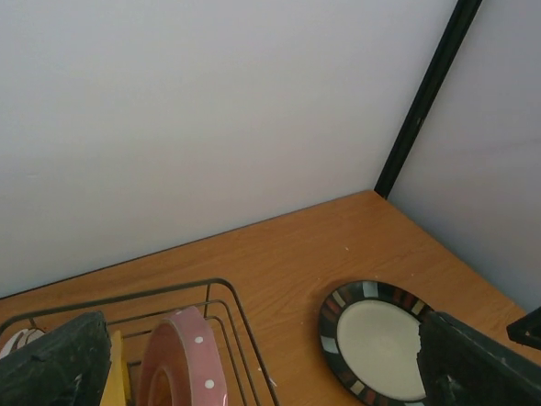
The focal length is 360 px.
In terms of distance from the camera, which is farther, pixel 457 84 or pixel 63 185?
pixel 457 84

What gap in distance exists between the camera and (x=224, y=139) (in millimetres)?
559

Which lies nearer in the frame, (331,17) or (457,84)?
(331,17)

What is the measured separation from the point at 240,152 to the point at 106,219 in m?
0.233

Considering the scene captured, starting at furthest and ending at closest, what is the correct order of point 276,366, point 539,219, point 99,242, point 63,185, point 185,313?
1. point 539,219
2. point 99,242
3. point 276,366
4. point 63,185
5. point 185,313

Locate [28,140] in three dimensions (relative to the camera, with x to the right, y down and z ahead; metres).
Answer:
(-0.278, -0.072, 0.401)

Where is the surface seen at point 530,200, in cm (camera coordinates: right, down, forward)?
(47.5, -0.4, 66.7)

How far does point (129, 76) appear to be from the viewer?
1.384 feet

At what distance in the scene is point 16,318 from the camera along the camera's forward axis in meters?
0.355

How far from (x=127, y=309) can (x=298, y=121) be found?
1.337 ft

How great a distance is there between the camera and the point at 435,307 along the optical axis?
63.4 centimetres

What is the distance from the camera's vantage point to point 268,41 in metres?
0.498

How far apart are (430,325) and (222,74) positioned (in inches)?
18.22

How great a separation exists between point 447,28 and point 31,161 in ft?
2.420

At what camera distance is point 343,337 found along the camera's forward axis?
1.769 feet

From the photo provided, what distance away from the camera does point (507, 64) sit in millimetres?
650

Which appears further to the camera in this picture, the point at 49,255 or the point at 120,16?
the point at 49,255

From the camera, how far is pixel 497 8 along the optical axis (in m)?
0.641

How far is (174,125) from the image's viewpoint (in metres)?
0.495

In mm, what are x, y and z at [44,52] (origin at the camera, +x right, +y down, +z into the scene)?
(-233, -155, 360)

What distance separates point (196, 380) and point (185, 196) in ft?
1.140

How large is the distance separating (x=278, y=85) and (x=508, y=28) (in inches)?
16.91

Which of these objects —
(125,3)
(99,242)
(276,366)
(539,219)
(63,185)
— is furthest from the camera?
(539,219)
